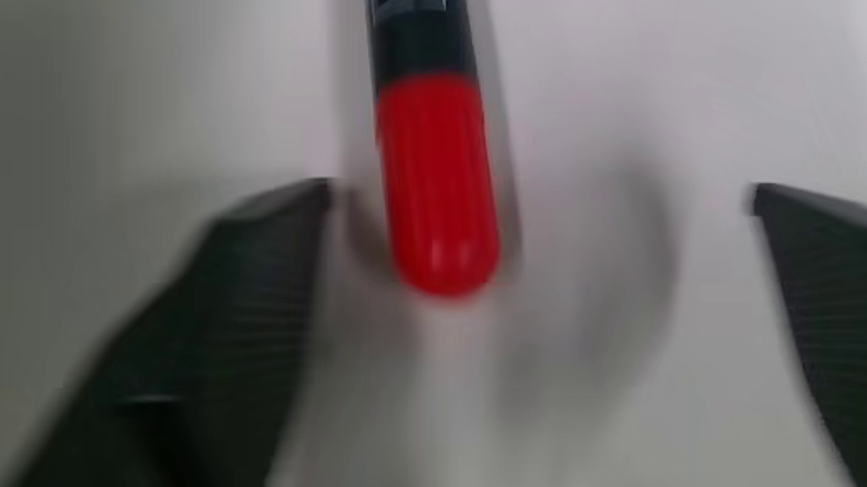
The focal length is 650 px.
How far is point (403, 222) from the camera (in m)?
0.097
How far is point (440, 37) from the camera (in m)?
0.107
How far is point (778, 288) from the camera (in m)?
0.089
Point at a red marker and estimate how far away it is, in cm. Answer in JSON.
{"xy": [428, 101], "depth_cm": 10.2}
